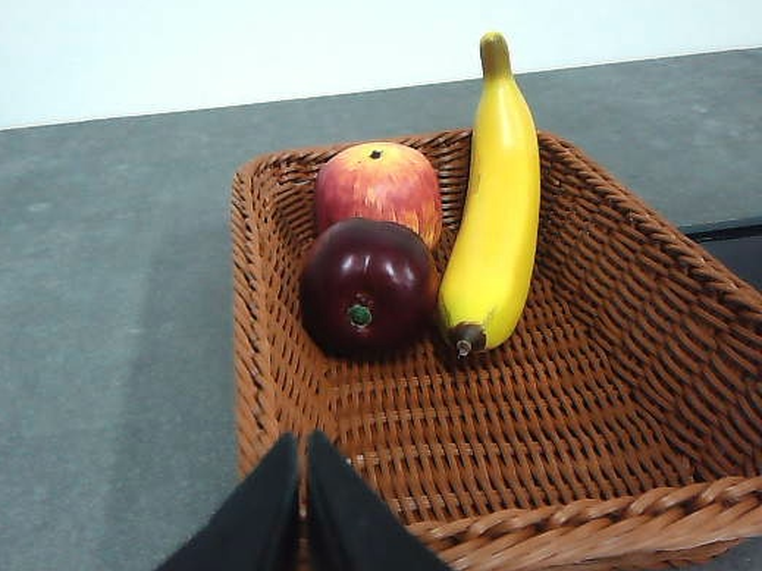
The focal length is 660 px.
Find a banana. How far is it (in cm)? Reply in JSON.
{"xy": [486, 279], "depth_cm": 29.7}
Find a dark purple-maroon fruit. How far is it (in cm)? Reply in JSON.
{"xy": [369, 289], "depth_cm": 29.1}
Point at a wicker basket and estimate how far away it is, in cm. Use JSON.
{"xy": [593, 445], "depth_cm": 26.6}
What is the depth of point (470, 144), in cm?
40.1
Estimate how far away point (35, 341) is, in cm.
36.8
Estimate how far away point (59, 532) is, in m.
0.259
